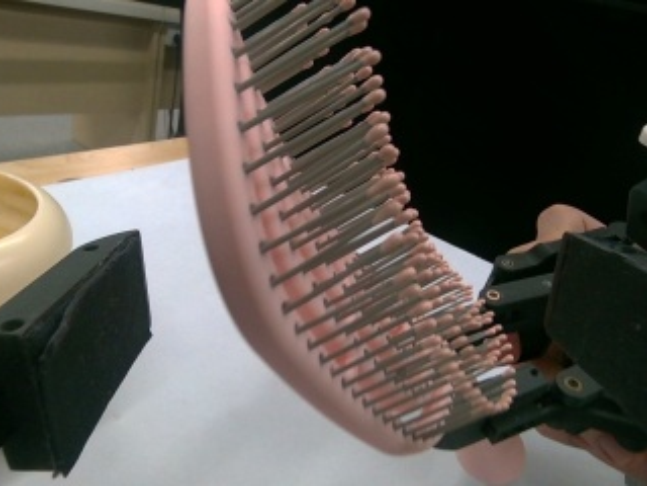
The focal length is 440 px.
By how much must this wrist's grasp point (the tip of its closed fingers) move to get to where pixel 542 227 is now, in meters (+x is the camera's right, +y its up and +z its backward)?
(0.100, 0.009, -0.102)

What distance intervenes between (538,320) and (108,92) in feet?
5.920

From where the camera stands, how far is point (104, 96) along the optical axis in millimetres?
1614

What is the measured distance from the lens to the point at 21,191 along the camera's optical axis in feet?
0.669

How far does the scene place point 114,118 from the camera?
1.700 meters

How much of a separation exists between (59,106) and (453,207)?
1363 mm

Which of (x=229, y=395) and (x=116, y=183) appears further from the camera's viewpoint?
(x=116, y=183)

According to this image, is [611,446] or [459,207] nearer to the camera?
[611,446]

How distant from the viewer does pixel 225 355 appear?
28.3 cm

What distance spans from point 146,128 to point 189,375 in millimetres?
1812

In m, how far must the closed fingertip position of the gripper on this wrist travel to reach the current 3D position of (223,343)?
0.204

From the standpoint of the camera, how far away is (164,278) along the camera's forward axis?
332 millimetres

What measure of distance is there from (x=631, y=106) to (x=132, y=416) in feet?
3.662

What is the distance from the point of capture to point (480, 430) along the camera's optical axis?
0.150 meters

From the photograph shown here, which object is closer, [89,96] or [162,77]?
[89,96]

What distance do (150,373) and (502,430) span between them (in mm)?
194

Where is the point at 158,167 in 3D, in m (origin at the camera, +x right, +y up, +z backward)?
(-0.190, 0.087, -0.495)

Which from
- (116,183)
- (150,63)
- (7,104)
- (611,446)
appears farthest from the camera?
(150,63)

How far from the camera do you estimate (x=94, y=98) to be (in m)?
1.583

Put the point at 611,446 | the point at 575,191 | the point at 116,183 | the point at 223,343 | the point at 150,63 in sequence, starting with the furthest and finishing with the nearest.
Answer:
the point at 150,63
the point at 575,191
the point at 116,183
the point at 223,343
the point at 611,446

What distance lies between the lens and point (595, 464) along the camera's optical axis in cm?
28.6

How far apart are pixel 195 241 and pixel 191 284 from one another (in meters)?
0.061

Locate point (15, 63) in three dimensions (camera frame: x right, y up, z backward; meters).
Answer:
(-0.965, 0.561, -1.315)

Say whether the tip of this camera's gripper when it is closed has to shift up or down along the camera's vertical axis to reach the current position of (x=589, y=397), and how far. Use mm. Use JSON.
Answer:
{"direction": "down", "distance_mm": 46}

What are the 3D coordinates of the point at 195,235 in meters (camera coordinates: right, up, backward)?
(-0.117, 0.006, -0.393)

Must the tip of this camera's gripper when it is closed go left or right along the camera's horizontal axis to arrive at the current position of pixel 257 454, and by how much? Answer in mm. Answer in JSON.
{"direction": "left", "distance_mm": 39}

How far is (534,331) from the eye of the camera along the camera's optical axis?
179mm
